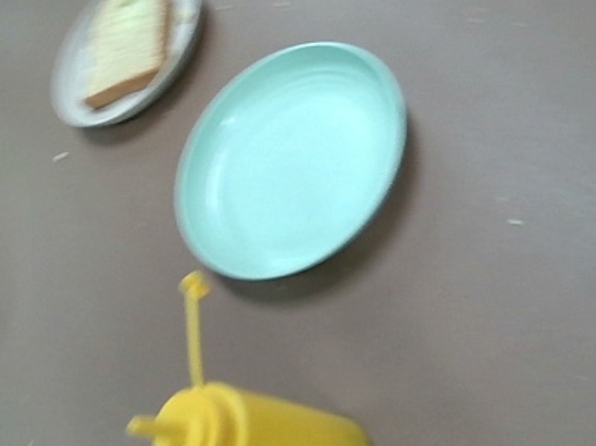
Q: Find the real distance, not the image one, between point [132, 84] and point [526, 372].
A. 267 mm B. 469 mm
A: B. 469 mm
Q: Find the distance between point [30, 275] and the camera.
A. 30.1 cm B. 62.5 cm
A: B. 62.5 cm
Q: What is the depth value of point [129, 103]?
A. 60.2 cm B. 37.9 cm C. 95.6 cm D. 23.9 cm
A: A. 60.2 cm
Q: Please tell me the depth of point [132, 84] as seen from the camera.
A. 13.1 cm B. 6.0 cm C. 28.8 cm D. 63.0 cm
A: D. 63.0 cm
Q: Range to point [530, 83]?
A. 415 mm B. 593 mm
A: A. 415 mm
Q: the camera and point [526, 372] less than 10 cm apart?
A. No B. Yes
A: A. No
